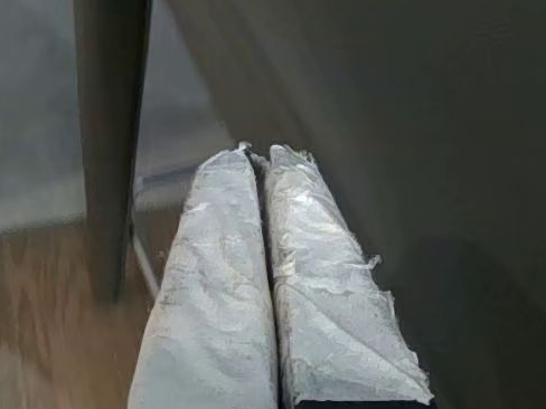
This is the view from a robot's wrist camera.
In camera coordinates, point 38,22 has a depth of 101 cm.
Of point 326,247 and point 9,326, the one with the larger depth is point 9,326.
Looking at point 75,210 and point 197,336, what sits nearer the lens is point 197,336.
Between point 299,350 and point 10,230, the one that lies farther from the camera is point 10,230.
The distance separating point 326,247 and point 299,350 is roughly 2 cm.
